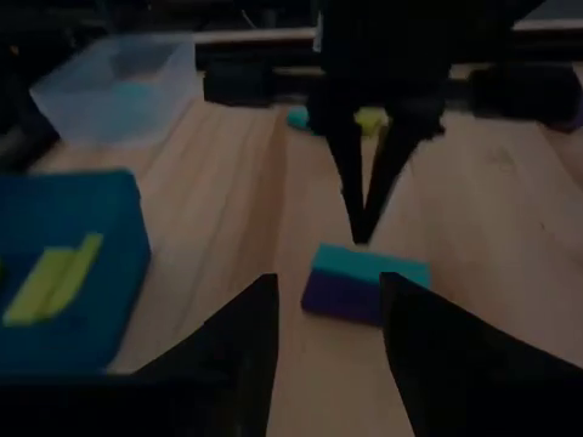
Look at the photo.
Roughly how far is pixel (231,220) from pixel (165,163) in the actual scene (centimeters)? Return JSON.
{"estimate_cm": 12}
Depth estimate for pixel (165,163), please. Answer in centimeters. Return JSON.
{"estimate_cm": 40}
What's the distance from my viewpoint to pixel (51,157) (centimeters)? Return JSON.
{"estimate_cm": 42}
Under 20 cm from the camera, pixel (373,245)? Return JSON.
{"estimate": false}
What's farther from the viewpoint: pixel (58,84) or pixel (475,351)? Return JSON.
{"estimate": "pixel (58,84)"}
